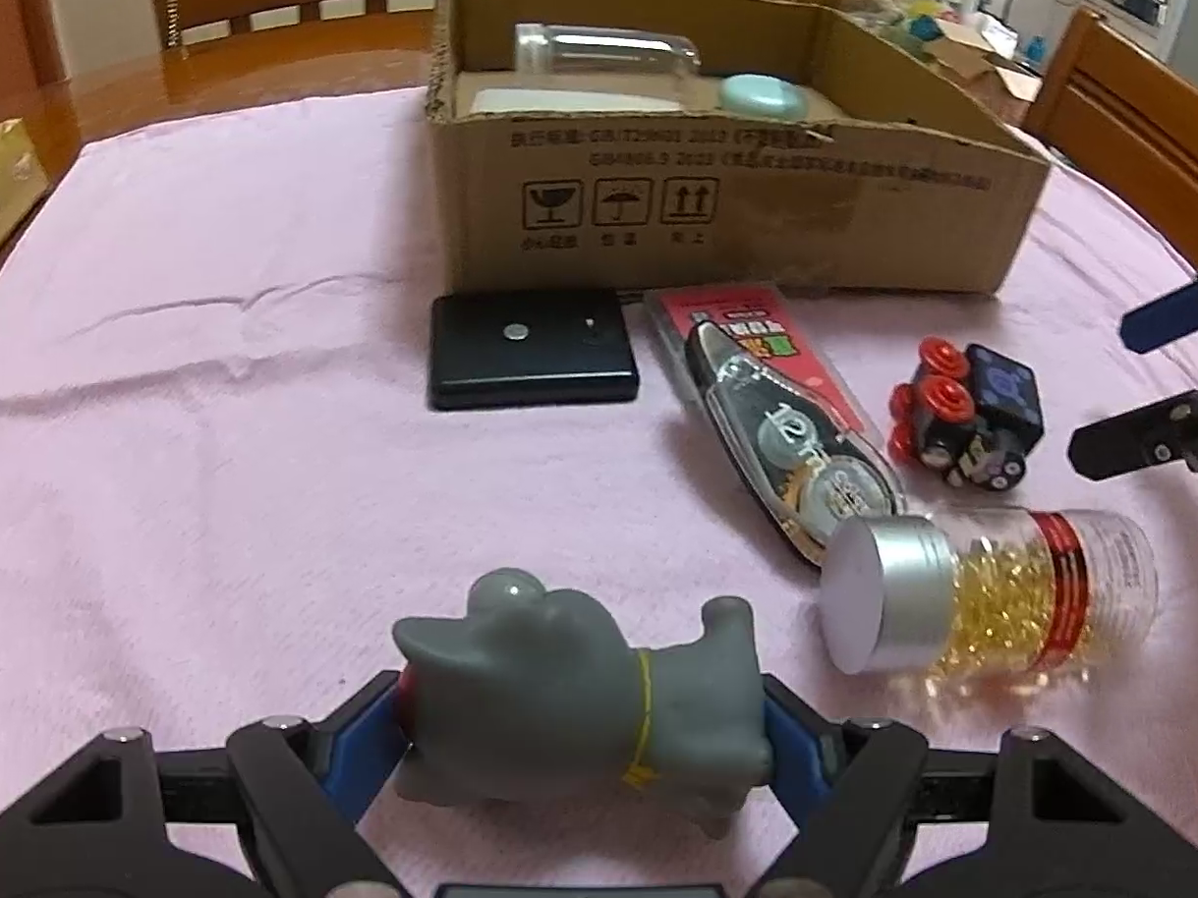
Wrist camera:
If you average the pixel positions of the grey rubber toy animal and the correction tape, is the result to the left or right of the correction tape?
left
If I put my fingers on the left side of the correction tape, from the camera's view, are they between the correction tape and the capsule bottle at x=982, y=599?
no
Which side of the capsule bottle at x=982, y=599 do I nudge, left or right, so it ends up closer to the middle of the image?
right
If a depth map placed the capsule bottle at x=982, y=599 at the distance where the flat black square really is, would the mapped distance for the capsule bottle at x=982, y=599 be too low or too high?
too high
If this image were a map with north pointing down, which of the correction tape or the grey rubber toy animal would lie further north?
the grey rubber toy animal
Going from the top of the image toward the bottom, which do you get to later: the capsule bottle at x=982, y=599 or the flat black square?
the capsule bottle
